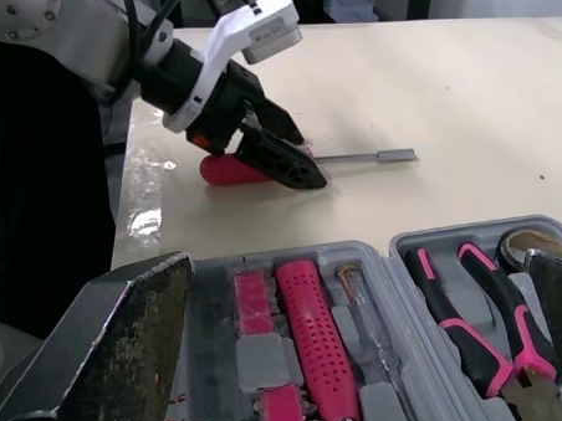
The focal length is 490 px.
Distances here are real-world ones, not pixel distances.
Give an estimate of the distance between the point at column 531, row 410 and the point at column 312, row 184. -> 21.3cm
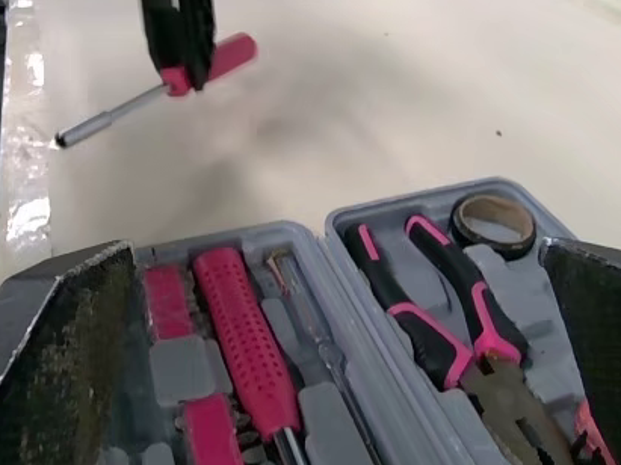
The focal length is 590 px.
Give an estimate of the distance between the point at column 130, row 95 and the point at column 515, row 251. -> 28.8cm
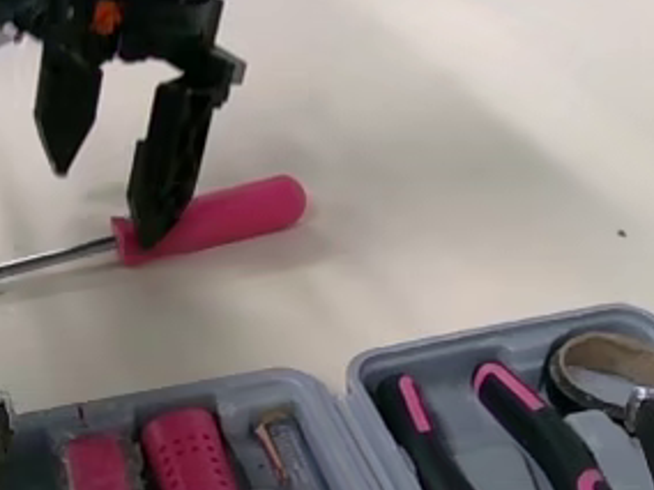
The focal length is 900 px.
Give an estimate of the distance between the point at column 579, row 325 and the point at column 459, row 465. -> 8.2cm
